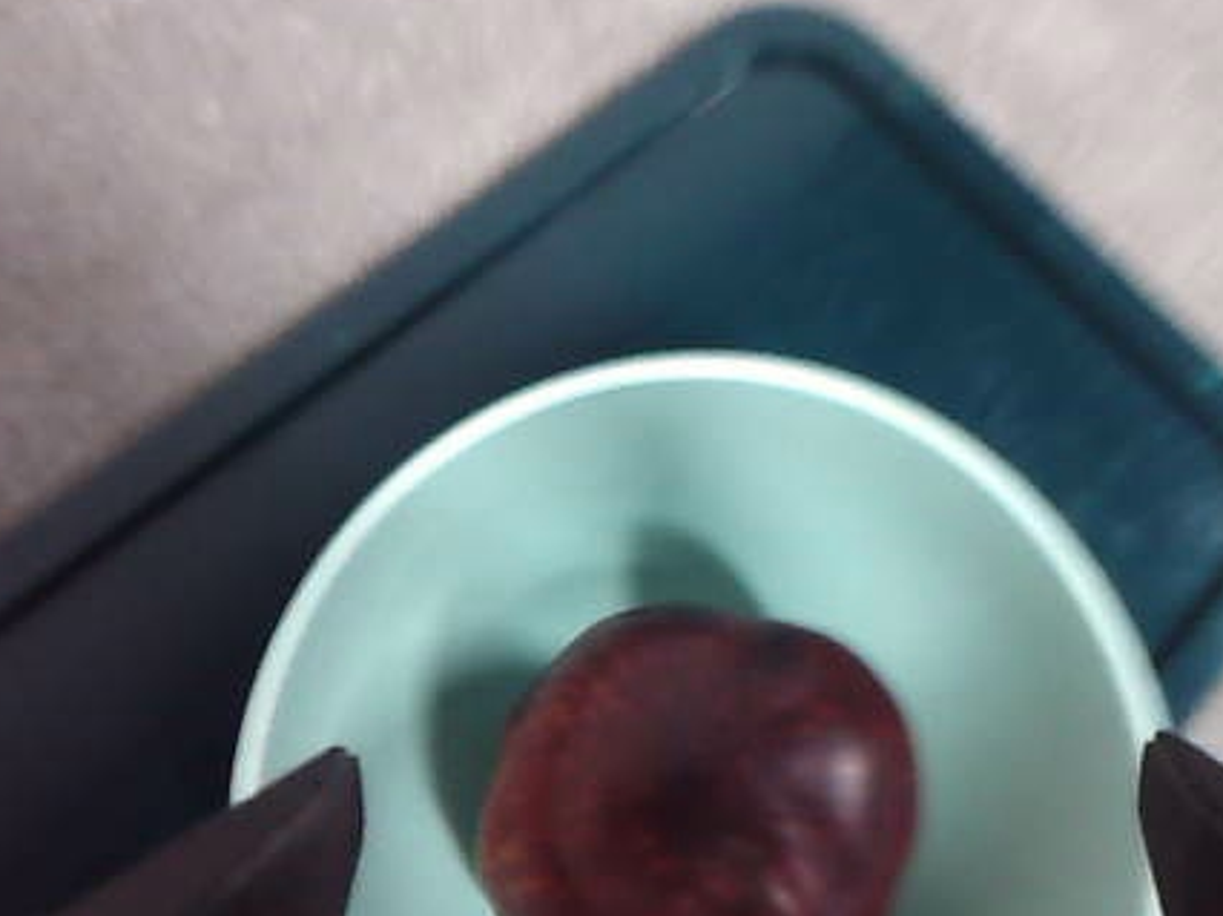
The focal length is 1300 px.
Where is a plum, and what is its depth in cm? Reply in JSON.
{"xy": [701, 822], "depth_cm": 17.5}
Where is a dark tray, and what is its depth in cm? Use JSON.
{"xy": [966, 302], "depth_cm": 27.4}
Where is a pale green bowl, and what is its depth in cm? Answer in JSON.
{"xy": [1000, 607], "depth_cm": 20.8}
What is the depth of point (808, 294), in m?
0.27
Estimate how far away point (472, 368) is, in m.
0.24
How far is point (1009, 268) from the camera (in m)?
0.28
